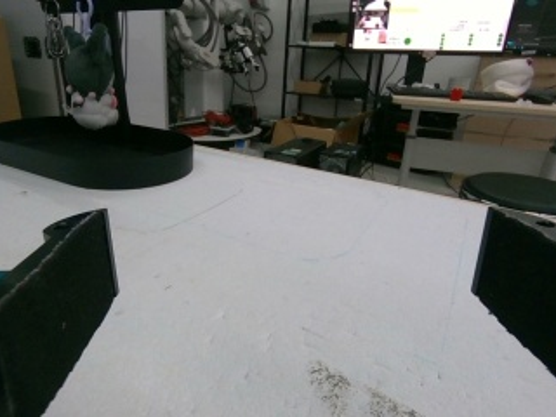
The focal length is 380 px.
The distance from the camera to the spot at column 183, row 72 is 2.94 m.
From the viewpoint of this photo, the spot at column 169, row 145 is 0.49 m away.
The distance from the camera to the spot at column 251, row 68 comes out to 3.02 m.
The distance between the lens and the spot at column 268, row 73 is 3.30 m.
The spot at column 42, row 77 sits 1.99 m from the camera.
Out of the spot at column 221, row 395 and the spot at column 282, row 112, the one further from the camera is the spot at column 282, row 112.
